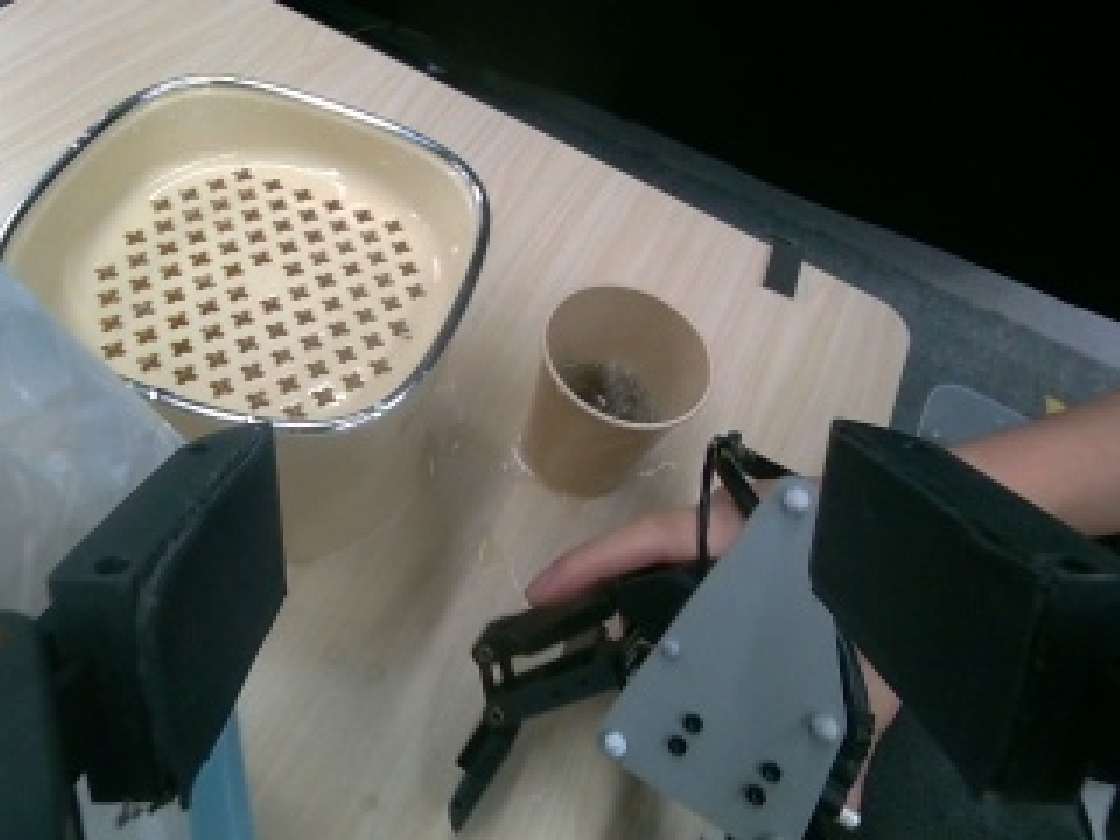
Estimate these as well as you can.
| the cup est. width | 9.5 cm. |
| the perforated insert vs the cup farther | The cup. |
